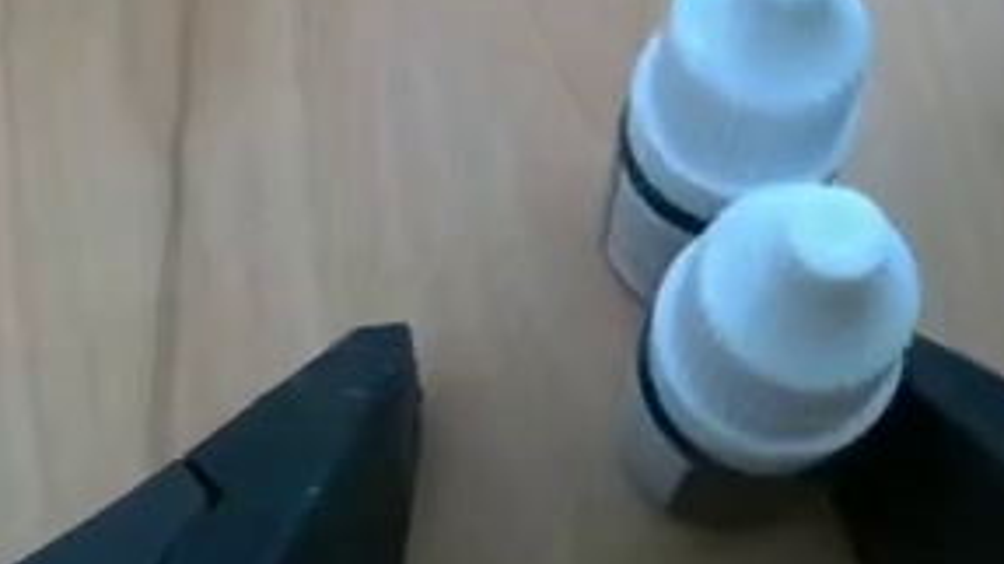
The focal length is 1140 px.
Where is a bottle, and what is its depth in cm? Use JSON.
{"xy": [781, 327], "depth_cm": 7.0}
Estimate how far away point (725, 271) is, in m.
0.07
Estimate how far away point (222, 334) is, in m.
0.11
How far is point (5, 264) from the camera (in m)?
0.11
